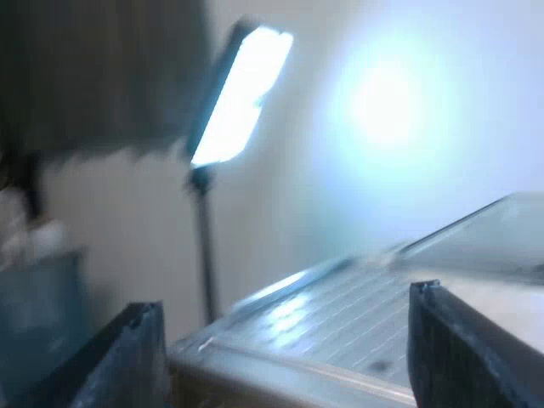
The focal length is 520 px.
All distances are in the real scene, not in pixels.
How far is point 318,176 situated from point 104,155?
3.677ft

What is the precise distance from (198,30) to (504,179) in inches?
39.55

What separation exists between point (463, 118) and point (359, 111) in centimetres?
27.1

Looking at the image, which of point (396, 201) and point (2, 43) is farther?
point (2, 43)

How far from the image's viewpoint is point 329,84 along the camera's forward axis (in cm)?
137.9

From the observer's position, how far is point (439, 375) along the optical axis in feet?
0.332

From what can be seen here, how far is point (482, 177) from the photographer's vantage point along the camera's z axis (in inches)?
44.87

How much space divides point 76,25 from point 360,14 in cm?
119.8

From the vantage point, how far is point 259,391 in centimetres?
28.4

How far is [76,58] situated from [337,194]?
1.234 m

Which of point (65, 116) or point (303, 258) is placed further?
point (65, 116)

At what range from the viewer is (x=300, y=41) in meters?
1.416

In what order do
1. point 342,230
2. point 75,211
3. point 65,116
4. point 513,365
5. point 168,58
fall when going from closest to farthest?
point 513,365
point 342,230
point 168,58
point 65,116
point 75,211

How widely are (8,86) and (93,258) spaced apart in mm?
852

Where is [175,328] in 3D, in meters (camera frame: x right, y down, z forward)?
(-0.413, 0.458, 2.070)

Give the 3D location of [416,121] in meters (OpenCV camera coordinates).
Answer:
(0.323, -0.217, 1.227)

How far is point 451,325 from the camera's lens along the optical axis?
0.311ft

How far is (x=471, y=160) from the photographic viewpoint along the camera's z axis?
1152mm

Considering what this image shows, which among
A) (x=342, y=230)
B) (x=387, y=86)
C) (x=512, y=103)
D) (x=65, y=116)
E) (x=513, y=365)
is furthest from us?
(x=65, y=116)

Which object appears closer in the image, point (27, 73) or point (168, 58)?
point (168, 58)

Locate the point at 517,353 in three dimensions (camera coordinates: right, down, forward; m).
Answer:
(0.038, 0.022, 0.083)

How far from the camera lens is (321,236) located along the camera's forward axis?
4.844 feet

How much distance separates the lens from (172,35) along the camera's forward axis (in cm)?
165.7
